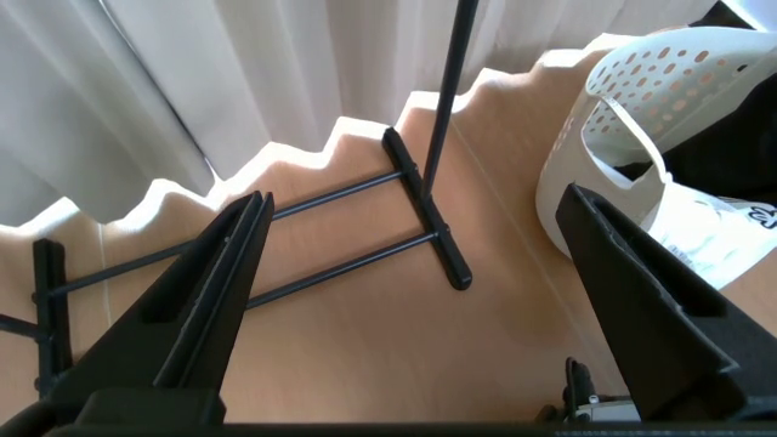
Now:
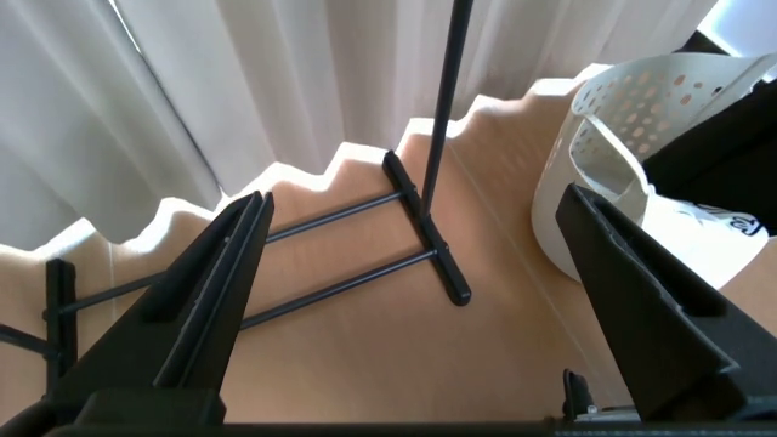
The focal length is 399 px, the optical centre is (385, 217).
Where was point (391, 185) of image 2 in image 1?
[391, 163]
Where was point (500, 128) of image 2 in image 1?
[506, 102]
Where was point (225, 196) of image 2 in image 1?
[218, 179]
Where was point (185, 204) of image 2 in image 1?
[176, 186]
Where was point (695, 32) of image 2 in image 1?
[716, 2]
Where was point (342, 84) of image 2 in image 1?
[340, 56]
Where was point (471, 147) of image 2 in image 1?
[475, 123]
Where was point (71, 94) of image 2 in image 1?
[44, 67]
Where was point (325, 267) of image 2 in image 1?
[323, 249]
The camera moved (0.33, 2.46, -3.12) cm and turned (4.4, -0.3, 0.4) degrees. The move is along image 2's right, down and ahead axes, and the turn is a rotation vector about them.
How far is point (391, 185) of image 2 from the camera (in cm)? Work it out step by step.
Same point in image 1: (391, 163)
Lens distortion: small
Without the rotation = (391, 163) rotated by (-4.4, 0.3, -0.4) degrees = (393, 194)
Parallax in y = 194 - 185 = 9 px, too small to triangulate
Estimated depth ≈ 98.2 cm
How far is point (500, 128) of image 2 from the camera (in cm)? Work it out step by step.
Same point in image 1: (506, 102)
Lens distortion: small
Without the rotation = (506, 102) rotated by (-4.4, 0.3, -0.4) degrees = (505, 134)
Parallax in y = 134 - 128 = 6 px, too small to triangulate
Estimated depth ≈ 109.4 cm
